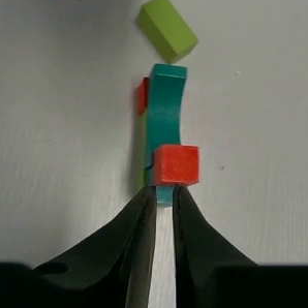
Q: What is the distance between the camera and the red cube at (176, 164) in centimetres?
A: Approximately 26 cm
Q: How far is the spot at pixel (66, 254) from me, looking through this camera in centimetres?
A: Approximately 9 cm
Q: How far away does the spot at pixel (291, 135) sit from the point where this was shot in centimetres?
A: Approximately 36 cm
Q: Taking depth into account, what's the distance between the spot at pixel (178, 63) and the red cube at (176, 164) in centimetres?
A: Approximately 13 cm
Q: Measure how far the spot at pixel (62, 169) and the spot at pixel (30, 91) are from each other. Measure in centimetres.
A: Approximately 7 cm
Q: Work out how far the spot at pixel (62, 169) is from the camera's viewpoint. Measure in centimetres.
A: Approximately 32 cm
